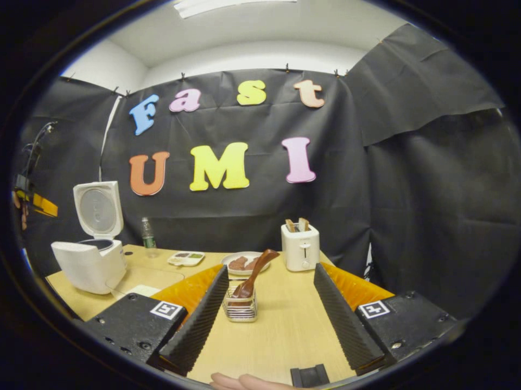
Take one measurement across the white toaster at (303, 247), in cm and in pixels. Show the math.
True size ≈ 13.1 cm
Opposite edges: (282, 247), (319, 247)
Size in pixels = 319 - 282 = 37 px
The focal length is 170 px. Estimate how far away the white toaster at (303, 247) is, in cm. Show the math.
Depth = focal length × true size / size in pixels = 170 × 13.1 / 37 = 60.2 cm
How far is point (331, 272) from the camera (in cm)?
13.0
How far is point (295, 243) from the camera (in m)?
0.572
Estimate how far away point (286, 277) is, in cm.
54.0
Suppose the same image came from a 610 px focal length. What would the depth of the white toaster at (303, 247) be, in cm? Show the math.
Depth = focal length × true size / size in pixels = 610 × 13.1 / 37 = 216.0 cm
